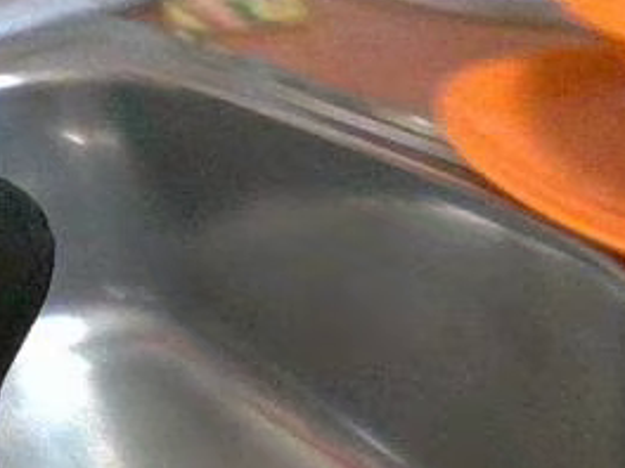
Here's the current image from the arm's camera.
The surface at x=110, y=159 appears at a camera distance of 45 cm.
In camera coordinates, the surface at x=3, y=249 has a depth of 9 cm.
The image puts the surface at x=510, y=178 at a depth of 28 cm.
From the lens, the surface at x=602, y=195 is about 28 cm away.
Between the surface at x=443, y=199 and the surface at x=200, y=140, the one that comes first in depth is the surface at x=443, y=199.
